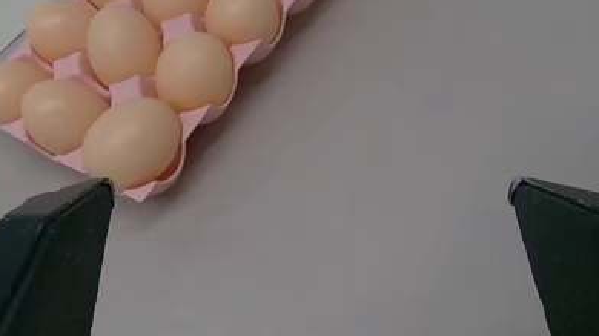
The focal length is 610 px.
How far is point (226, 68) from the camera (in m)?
0.301
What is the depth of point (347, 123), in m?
0.311
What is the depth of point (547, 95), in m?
0.293
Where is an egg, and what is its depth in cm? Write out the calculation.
Pixel: (131, 143)
Opposite edges: (83, 144), (180, 144)
Apparent size = 180 - 83 = 97 px
True size ≈ 4.7 cm
Distance from the camera = focal length × true size / apparent size = 610 × 4.7 / 97 = 29.6 cm
